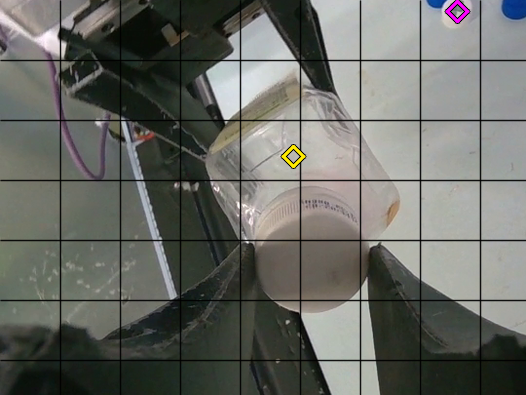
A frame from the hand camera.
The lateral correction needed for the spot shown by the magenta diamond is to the right.
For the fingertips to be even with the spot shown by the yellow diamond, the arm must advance 4.7 centimeters.
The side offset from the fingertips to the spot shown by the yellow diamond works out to 0.8 centimeters to the left.
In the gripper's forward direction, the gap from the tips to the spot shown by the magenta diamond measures 32.9 centimeters.
